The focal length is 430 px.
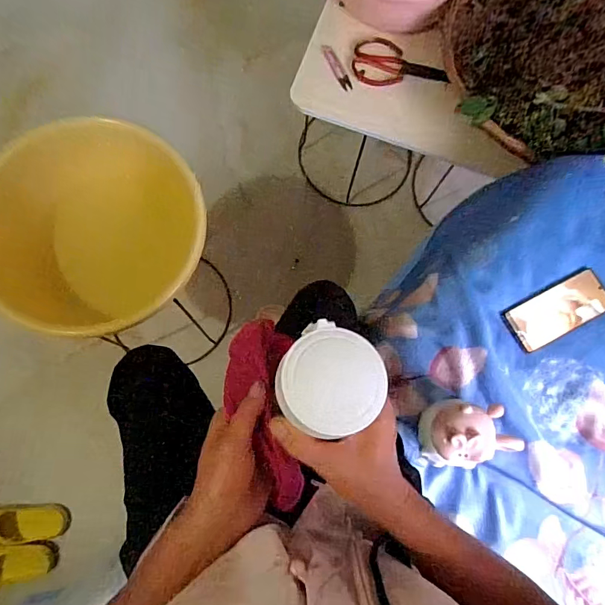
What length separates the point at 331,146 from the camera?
51.47 inches

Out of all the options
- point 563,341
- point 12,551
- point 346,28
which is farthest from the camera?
point 12,551

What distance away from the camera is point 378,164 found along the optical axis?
1.32 meters

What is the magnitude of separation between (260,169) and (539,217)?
2.869 ft

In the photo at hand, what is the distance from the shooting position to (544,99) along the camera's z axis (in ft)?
2.54

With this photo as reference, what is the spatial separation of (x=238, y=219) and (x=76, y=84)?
782 mm

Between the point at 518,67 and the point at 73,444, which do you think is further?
the point at 73,444

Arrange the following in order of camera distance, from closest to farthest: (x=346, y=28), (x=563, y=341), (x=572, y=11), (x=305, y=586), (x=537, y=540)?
(x=305, y=586)
(x=537, y=540)
(x=563, y=341)
(x=572, y=11)
(x=346, y=28)

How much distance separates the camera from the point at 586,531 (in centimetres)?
57.8

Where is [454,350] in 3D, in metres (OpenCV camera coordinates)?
(0.230, 0.077, 0.651)

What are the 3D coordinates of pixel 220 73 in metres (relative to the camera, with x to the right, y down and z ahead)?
(-0.249, -0.682, 1.408)

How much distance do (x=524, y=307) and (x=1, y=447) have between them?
53.11 inches

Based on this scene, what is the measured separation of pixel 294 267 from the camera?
1.31 m

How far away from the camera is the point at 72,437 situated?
3.933ft

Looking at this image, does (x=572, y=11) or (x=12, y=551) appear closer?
(x=572, y=11)

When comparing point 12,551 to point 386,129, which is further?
point 12,551

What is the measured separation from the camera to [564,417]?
0.63m

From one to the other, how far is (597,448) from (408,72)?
0.76 metres

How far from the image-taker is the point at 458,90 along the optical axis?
33.80 inches

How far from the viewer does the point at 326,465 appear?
12.18 inches

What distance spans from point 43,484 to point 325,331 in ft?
4.03

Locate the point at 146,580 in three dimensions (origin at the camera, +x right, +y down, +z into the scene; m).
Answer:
(-0.129, 0.231, 0.333)

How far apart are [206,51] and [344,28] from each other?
2.116ft
